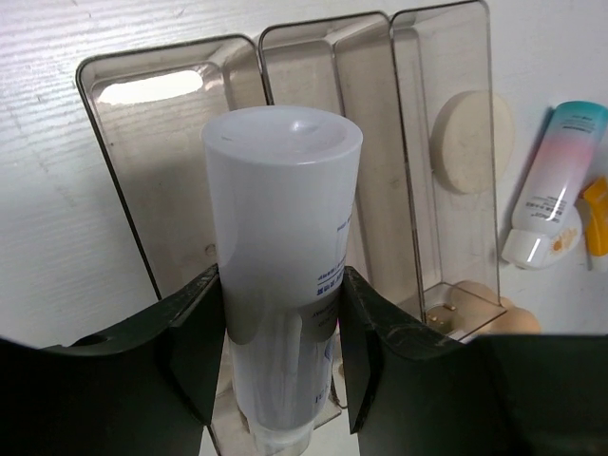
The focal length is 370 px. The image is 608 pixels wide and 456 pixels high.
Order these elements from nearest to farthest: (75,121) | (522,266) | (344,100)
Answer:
1. (75,121)
2. (344,100)
3. (522,266)

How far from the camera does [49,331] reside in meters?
0.214

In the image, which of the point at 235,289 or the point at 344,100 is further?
the point at 344,100

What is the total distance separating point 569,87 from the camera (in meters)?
0.370

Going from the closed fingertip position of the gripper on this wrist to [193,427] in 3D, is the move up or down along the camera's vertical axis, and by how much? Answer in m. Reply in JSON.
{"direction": "down", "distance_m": 0.034}

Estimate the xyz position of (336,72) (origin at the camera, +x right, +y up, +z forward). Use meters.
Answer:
(0.027, 0.109, 0.255)

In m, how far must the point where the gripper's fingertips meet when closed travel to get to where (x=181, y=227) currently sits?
0.109

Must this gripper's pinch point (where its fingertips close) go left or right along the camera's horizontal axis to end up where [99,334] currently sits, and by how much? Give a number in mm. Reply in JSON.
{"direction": "left", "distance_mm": 37}

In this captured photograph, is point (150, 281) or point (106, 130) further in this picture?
point (150, 281)

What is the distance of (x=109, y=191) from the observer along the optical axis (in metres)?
0.211

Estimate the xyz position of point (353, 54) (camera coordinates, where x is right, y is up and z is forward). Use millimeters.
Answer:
(40, 123, 258)

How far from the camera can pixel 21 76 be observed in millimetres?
182

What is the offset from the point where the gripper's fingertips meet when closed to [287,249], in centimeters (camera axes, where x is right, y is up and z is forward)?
(0.3, 1.2, -4.8)

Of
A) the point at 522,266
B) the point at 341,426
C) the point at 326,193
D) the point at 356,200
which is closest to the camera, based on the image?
the point at 326,193

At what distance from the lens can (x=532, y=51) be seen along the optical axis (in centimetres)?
33.6

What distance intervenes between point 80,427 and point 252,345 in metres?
0.076

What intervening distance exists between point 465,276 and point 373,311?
1.012 feet

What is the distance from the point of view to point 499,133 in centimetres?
32.3

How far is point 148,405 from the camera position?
0.069 meters

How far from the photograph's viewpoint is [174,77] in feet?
0.694

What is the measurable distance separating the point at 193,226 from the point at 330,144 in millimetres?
158

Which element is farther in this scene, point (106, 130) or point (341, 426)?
point (341, 426)

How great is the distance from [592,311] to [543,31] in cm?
37.5

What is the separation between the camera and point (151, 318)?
0.090 m

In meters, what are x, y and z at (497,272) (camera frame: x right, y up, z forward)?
(0.208, -0.042, 0.384)

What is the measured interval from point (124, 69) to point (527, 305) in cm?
45.8

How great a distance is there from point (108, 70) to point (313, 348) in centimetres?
16.7
